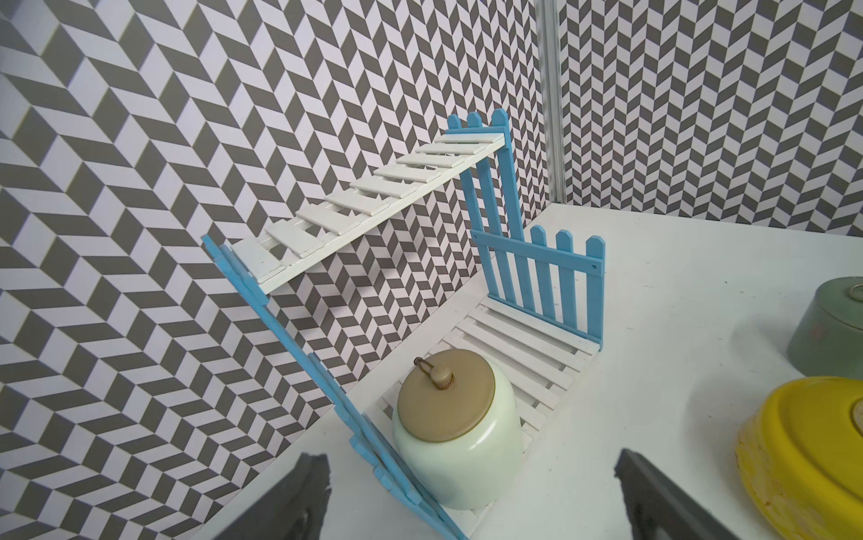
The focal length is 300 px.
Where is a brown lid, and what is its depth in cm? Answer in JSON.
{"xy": [447, 389], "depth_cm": 29.4}
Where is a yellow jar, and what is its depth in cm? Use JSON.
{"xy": [801, 439], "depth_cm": 22.5}
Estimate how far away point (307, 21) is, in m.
0.351
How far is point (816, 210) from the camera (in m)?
0.526
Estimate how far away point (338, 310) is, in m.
0.460
